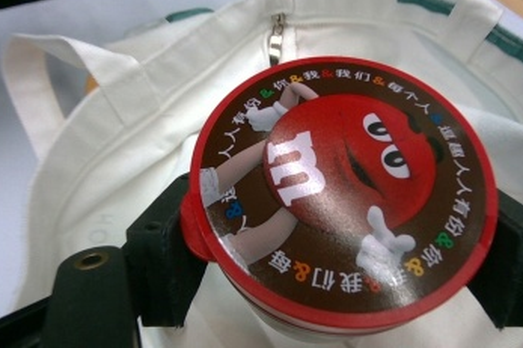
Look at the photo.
**Question:** Which object has the greater depth, the small red-lidded jar at 339,208 or the teal-green edge binding at 510,42? Answer in a sentence.
**Answer:** The farther one is the teal-green edge binding.

**Question:** For a 17 cm opening, is the small red-lidded jar at 339,208 narrow enough?
**Answer:** yes

**Question:** The small red-lidded jar at 339,208 and the teal-green edge binding at 510,42: distance? Tell me briefly.
**Answer:** About 16 cm apart.

